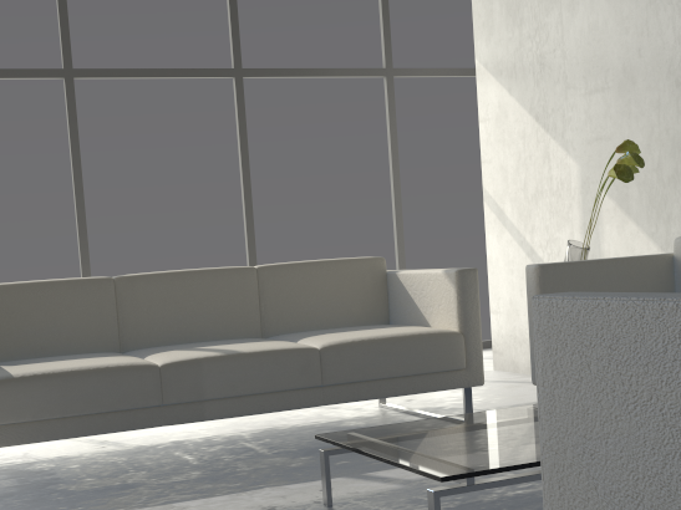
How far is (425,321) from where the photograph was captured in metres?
4.31

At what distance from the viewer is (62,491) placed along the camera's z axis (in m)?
3.40

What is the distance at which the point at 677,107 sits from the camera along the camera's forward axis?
14.6 ft

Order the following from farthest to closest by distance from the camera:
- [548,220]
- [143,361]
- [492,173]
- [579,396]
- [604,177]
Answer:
[492,173]
[548,220]
[604,177]
[143,361]
[579,396]

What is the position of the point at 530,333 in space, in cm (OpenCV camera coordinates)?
(69, 29, 399)

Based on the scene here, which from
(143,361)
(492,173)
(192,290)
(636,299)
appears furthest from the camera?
(492,173)

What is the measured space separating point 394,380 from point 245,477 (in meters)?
0.75

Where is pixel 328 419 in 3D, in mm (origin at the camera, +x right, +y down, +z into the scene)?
(-51, 679, 4504)

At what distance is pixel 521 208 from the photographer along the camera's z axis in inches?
218

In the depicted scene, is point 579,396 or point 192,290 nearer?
point 579,396

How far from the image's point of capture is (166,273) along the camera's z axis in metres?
4.23

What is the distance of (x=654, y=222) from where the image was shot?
4603 mm

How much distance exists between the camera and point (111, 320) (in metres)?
4.14

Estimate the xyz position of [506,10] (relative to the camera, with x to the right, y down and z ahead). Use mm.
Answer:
(815, -1198, 5552)

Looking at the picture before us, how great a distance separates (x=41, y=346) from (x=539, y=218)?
252 cm

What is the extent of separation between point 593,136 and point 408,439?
99.9 inches

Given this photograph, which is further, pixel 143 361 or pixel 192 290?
pixel 192 290

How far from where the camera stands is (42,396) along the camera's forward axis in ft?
11.3

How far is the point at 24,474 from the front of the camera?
3.74 metres

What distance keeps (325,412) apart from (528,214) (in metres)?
1.52

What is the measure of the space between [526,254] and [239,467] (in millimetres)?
2382

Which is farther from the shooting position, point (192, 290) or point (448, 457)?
point (192, 290)

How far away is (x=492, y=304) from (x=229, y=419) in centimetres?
177
